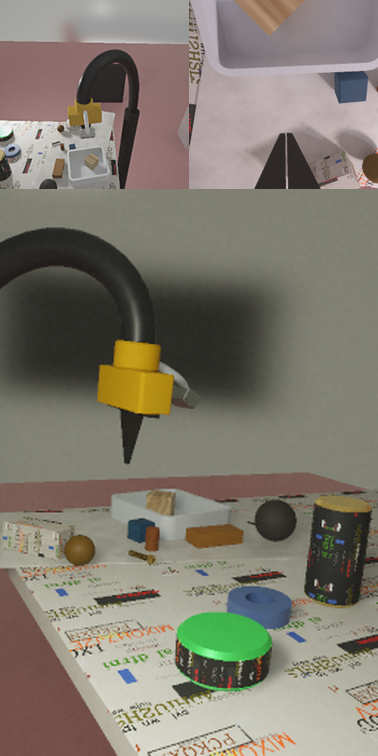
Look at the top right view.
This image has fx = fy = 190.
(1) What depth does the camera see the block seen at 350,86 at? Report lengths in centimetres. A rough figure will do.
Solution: I'd estimate 19 centimetres.
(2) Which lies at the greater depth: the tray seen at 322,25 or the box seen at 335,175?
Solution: The box.
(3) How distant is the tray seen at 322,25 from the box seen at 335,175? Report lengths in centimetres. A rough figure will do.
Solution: Just about 19 centimetres.
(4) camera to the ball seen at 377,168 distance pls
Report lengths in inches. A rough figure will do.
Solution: The camera is 10 inches from the ball seen at 377,168.
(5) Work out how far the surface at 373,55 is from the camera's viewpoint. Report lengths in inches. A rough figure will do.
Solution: 7 inches from the camera.
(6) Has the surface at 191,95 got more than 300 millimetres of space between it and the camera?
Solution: no
